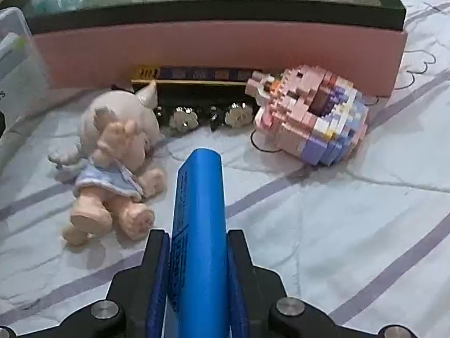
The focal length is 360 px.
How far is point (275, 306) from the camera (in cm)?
7.5
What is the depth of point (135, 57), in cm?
20.8
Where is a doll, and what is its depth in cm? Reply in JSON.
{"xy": [118, 133], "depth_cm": 15.3}
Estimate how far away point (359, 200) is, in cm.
15.2
